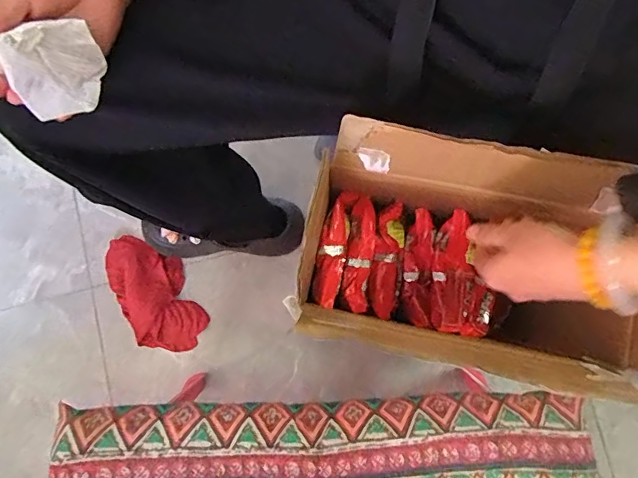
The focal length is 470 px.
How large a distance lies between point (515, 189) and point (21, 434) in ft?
3.011

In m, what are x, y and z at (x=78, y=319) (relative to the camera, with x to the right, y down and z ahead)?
(-0.440, 0.147, 0.866)

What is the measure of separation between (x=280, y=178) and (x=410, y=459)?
571 millimetres

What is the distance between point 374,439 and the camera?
0.377 m

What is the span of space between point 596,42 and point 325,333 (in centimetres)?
31.3

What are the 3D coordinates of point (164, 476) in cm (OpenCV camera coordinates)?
(-12.1, 18.6, 37.0)

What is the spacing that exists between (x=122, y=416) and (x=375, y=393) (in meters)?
0.503

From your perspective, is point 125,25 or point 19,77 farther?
point 125,25

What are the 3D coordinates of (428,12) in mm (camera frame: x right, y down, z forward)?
(91, -187, 390)

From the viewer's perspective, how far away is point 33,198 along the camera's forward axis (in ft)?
2.919

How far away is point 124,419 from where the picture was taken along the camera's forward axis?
1.278 feet

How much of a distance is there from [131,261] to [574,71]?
2.389ft

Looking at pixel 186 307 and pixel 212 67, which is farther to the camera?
pixel 186 307

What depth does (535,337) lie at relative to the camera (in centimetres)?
83.0

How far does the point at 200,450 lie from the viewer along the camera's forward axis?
0.378m

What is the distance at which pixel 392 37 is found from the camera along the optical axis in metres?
0.417

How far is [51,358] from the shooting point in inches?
34.01

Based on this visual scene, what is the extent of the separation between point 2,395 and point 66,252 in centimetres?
27.9

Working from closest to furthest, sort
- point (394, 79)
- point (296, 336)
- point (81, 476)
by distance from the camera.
point (81, 476)
point (394, 79)
point (296, 336)

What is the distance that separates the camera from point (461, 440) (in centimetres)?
37.3

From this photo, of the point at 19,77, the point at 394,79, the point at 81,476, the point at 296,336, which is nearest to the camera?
the point at 19,77

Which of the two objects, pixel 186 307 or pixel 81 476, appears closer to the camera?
pixel 81 476

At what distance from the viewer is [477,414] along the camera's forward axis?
1.270ft
